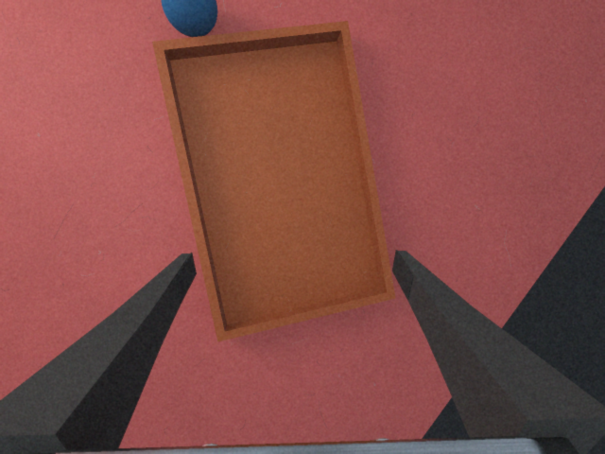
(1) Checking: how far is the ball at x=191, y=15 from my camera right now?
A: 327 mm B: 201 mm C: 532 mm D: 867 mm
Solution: B
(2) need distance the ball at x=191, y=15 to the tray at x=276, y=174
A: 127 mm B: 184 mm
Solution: A
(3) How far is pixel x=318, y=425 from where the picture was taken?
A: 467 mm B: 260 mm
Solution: B
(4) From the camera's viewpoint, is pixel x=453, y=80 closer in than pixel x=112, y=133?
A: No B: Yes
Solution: A
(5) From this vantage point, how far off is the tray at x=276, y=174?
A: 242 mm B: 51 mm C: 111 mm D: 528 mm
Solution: A
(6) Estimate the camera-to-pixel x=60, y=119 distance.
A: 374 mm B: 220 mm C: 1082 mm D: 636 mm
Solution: B
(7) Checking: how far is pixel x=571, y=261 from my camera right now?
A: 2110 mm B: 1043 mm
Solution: B
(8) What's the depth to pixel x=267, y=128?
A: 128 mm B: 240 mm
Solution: B
